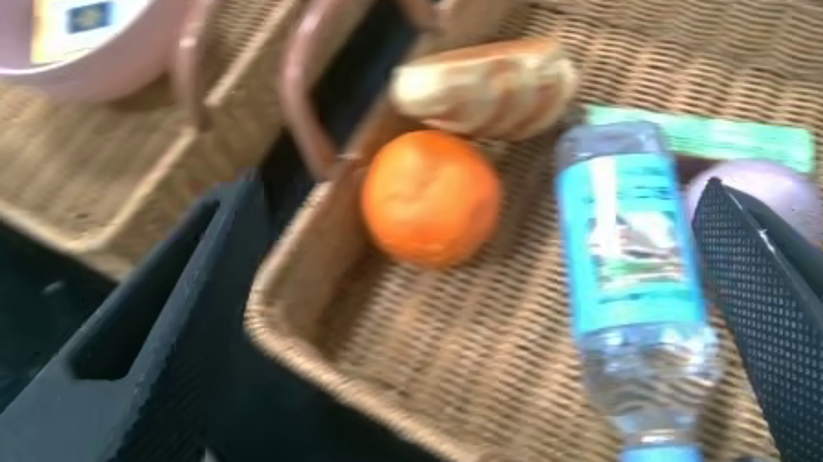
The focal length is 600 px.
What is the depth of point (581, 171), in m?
0.292
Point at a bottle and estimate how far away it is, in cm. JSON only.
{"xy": [646, 336], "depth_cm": 25.5}
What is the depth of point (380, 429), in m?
0.315
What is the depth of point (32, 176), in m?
0.423
